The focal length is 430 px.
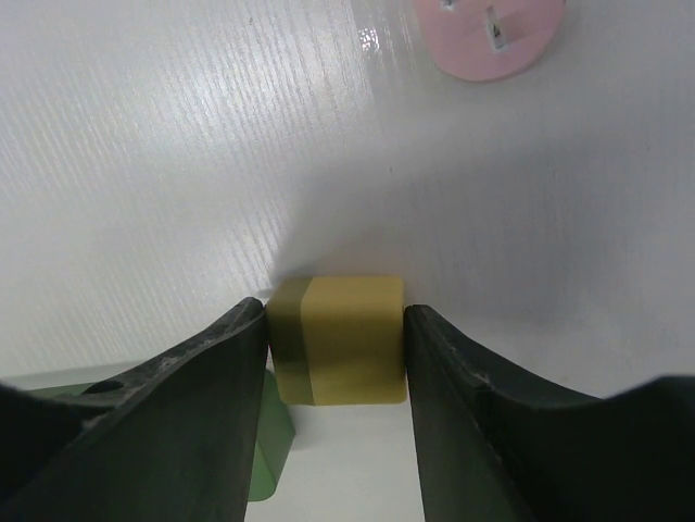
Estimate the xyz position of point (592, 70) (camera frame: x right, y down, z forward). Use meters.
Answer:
(0.072, -0.054, 0.122)

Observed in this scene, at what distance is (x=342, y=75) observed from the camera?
0.131 metres

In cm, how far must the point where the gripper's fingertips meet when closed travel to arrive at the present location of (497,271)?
5.8

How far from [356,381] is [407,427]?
0.059 m

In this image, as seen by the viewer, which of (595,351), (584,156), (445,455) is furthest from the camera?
(595,351)

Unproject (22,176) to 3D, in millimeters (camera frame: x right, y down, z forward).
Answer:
(-122, -30, 159)

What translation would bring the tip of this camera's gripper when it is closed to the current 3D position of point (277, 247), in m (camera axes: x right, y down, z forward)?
(-0.022, -0.022, 0.007)

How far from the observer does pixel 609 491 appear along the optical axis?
0.044m

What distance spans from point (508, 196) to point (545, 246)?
2.2cm

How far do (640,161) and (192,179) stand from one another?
0.147 metres

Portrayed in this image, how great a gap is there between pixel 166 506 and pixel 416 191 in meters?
0.110

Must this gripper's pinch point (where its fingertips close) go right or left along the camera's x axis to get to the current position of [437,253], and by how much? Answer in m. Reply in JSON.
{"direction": "right", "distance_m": 0.035}

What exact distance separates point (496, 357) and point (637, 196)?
8.3 centimetres

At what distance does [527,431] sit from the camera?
55 millimetres

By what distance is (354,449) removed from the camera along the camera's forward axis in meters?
0.190

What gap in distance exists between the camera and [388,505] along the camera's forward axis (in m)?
0.202

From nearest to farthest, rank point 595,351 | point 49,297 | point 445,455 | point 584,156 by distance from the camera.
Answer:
1. point 445,455
2. point 584,156
3. point 595,351
4. point 49,297

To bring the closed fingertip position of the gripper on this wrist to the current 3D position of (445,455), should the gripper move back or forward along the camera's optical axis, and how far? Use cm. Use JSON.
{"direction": "back", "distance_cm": 5.3}

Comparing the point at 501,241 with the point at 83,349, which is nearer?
the point at 501,241

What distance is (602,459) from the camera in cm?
4.5

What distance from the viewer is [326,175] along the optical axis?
0.473ft

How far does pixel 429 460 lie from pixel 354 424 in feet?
0.244

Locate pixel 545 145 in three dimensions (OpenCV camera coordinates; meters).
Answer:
(0.062, -0.035, 0.132)

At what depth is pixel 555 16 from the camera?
0.101 metres

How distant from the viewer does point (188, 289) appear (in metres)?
0.169

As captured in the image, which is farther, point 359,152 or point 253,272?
point 253,272

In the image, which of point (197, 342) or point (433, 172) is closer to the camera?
point (197, 342)
